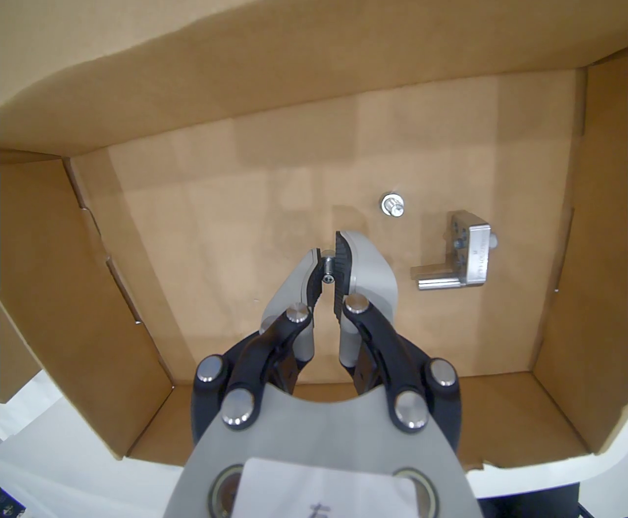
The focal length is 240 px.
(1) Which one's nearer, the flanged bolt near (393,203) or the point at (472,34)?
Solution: point at (472,34)
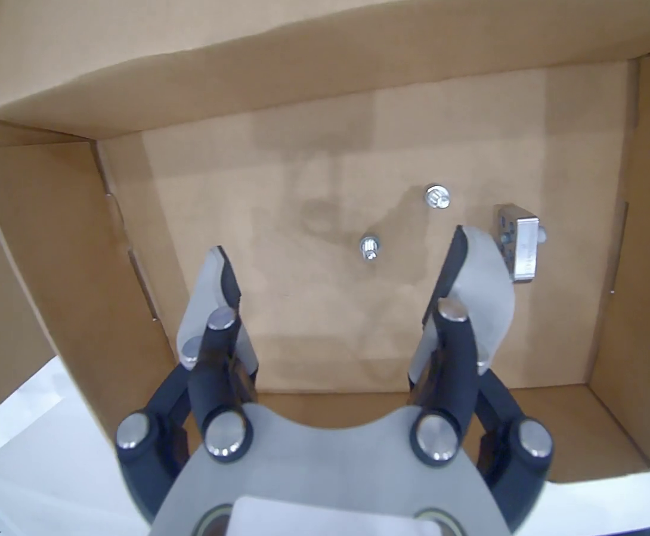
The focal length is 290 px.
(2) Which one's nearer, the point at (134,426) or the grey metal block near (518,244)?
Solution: point at (134,426)
